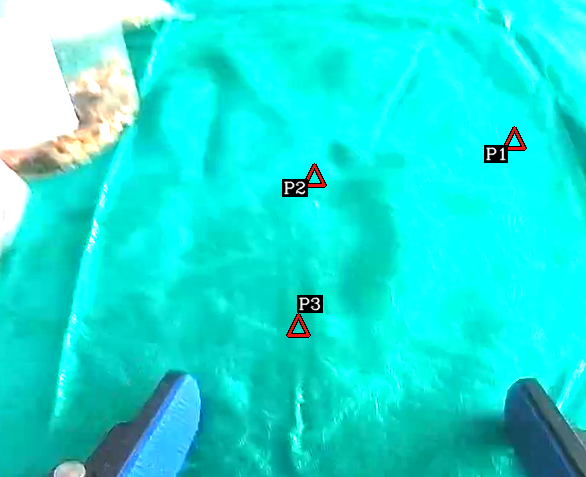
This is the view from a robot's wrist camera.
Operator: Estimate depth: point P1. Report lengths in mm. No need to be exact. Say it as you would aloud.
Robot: One hundred seventy-six millimetres.
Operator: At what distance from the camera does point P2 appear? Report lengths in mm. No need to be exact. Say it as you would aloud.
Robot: One hundred sixty-six millimetres.
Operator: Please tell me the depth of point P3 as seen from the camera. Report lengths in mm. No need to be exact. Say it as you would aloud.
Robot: One hundred twenty-six millimetres.
